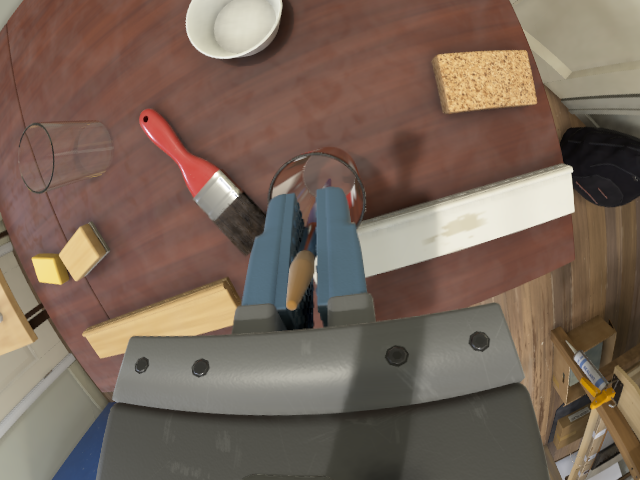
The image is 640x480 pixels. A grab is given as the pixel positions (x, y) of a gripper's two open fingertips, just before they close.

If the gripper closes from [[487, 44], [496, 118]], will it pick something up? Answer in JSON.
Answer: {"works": true}

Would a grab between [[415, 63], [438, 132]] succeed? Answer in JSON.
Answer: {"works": false, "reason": "slips"}

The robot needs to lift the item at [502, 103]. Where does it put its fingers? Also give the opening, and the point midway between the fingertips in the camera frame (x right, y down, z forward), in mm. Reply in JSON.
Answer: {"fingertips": [[474, 46], [489, 118]], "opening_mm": 83, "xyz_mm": [178, -173, 285]}

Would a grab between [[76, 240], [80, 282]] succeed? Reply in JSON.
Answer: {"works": false, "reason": "finger_hits_object"}

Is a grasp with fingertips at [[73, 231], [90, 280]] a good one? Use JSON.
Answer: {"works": true}

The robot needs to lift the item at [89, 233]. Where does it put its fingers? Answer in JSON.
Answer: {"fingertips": [[74, 230], [100, 270]]}

